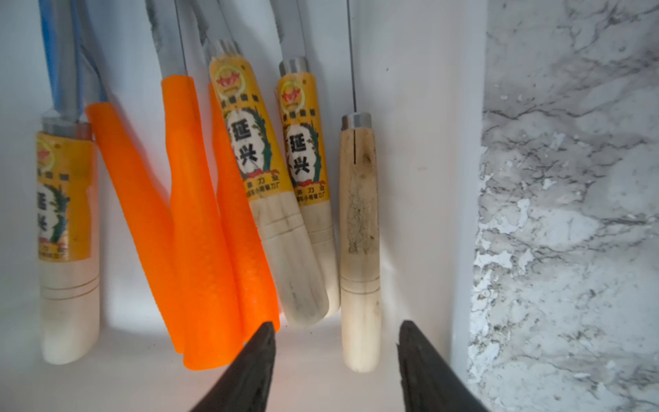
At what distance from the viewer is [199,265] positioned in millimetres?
121

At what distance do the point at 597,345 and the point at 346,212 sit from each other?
0.22m

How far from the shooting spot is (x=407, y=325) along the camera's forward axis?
90mm

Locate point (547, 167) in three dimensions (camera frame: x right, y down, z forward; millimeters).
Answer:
(141, -23, 150)

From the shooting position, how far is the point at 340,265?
5.07 inches

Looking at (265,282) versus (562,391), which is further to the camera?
(562,391)

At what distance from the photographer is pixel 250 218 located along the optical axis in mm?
123

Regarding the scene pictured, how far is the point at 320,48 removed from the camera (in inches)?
5.16

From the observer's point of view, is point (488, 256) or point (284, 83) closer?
point (284, 83)

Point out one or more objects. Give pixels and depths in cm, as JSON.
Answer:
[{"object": "plain wooden-handled sickle", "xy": [358, 231], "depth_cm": 12.0}]

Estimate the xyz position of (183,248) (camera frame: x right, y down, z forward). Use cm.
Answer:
(-7.8, 2.1, 12.1)

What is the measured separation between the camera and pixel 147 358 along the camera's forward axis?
152 mm

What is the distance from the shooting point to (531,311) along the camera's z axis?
16.7cm

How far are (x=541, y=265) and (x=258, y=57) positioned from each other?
22.5 centimetres

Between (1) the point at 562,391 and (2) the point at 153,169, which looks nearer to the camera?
(2) the point at 153,169

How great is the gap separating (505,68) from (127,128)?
0.752 ft

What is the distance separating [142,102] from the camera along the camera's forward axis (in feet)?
0.44
